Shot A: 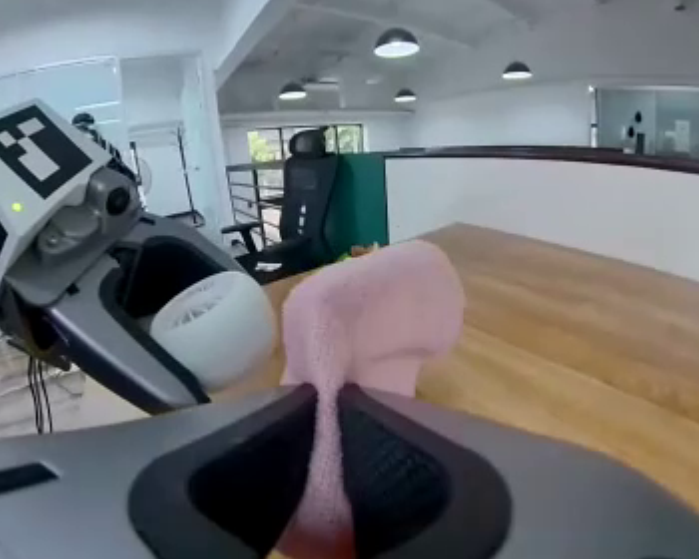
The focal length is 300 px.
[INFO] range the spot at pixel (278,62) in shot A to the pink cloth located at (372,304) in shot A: 599.5 cm
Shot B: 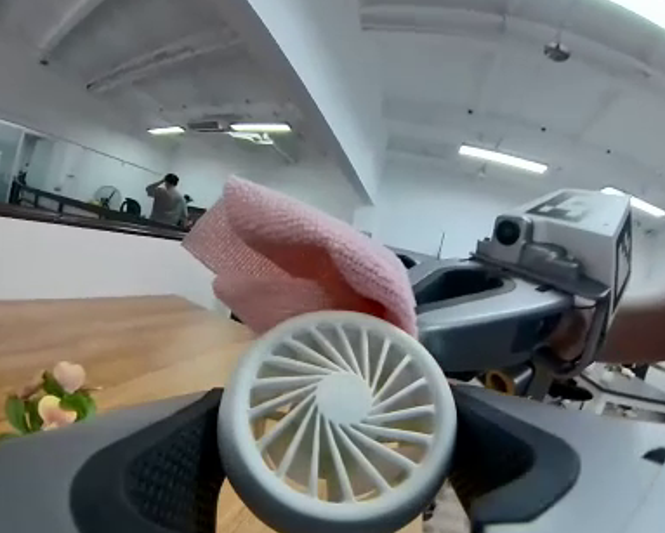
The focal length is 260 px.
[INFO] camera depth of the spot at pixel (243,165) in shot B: 520.1 cm
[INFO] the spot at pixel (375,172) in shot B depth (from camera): 424.0 cm
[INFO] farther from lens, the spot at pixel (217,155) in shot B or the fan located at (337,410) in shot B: the spot at pixel (217,155) in shot B
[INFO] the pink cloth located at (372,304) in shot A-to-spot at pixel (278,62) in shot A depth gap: 437.5 cm
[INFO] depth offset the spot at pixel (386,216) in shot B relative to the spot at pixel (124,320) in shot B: 407.5 cm
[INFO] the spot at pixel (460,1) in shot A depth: 335.0 cm
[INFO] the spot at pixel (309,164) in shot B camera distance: 495.9 cm
